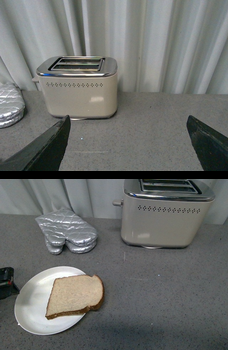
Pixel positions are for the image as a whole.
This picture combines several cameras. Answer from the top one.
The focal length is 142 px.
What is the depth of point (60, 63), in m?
0.468
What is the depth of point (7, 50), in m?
0.555
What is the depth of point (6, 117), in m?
0.459
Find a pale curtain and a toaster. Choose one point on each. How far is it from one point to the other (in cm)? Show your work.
Pale curtain: at (160, 43), depth ~ 54.8 cm
Toaster: at (80, 89), depth ~ 42.5 cm
Difference in the image plane ~ 33.3 cm
Depth difference = 54.8 - 42.5 = 12.3 cm
Distance = sqrt(difference in the image plane**2 + depth difference**2) = sqrt(33.3**2 + 12.3**2) = 35.5 cm
